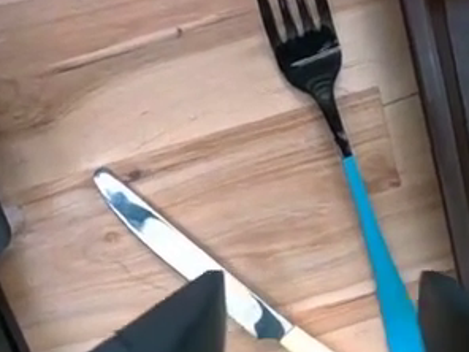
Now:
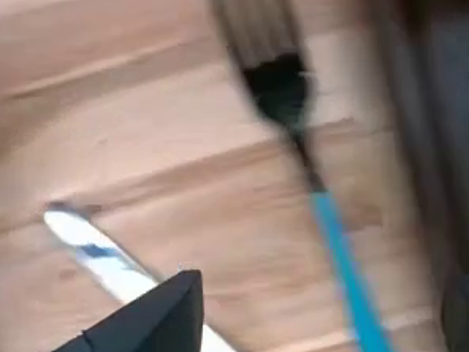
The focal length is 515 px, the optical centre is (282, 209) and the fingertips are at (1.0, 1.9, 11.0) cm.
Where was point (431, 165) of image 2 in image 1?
[449, 130]
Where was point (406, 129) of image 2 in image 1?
[424, 99]
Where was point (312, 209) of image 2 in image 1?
[338, 172]
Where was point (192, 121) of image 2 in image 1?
[228, 91]
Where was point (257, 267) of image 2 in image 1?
[287, 226]
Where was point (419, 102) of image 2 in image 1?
[436, 74]
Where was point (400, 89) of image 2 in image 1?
[419, 61]
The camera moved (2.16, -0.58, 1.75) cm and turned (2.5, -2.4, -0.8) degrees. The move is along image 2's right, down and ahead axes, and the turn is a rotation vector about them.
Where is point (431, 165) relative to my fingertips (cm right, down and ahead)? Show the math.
Same point in image 1: (449, 130)
Lens distortion: small
Without the rotation = (449, 130) rotated by (-2.5, 2.4, 0.8) degrees = (473, 154)
Shift in x = 473 - 431 = 42 px
Pixels from centre = 473 - 282 = 191 px
Depth = (focal length × move right - pixels from centre × move ahead) / shift = (515 × 2.16 - 191 × 1.75) / 42 = (1112.4 - 334.25) / 42 = 778.15 / 42 = 18.5 cm
Right of the camera = (x - centre x) × depth / focal length = (431 - 282) × 18.5 / 515 = 5.4 cm
Down from the camera = (y - centre y) × depth / focal length = (165 - 209) × 18.5 / 515 = -1.6 cm
From the fingertips = (right, down, depth) - fingertips = (5.4, -1.6, 18.5) - (1.0, 1.9, 11.0) = (4.4, -3.5, 7.5) cm
Would the fingertips close on that exact spot? no
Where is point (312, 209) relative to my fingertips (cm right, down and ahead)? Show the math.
Same point in image 1: (338, 172)
Lens distortion: small
Without the rotation = (338, 172) rotated by (-2.5, 2.4, 0.8) degrees = (360, 195)
Shift in x = 360 - 312 = 48 px
Pixels from centre = 360 - 282 = 78 px
Depth = (focal length × move right - pixels from centre × move ahead) / shift = (515 × 2.16 - 78 × 1.75) / 48 = (1112.4 - 136.5) / 48 = 975.9 / 48 = 20.3 cm
Right of the camera = (x - centre x) × depth / focal length = (312 - 282) × 20.3 / 515 = 1.2 cm
Down from the camera = (y - centre y) × depth / focal length = (209 - 209) × 20.3 / 515 = 0.0 cm
From the fingertips = (right, down, depth) - fingertips = (1.2, 0.0, 20.3) - (1.0, 1.9, 11.0) = (0.2, -1.9, 9.3) cm
Would the fingertips close on that exact spot? no
